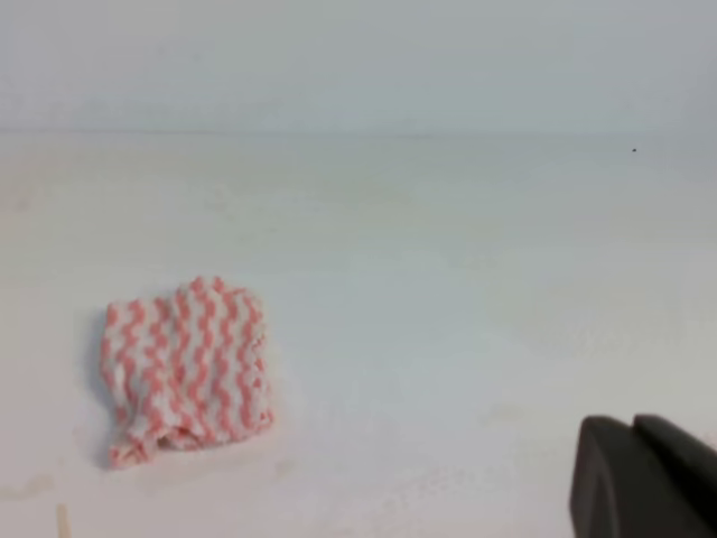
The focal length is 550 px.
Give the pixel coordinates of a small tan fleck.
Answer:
(63, 518)

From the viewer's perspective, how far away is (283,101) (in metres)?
0.674

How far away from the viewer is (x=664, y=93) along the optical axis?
2.354ft

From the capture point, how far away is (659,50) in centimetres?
68.4

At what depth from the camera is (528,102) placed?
706 millimetres
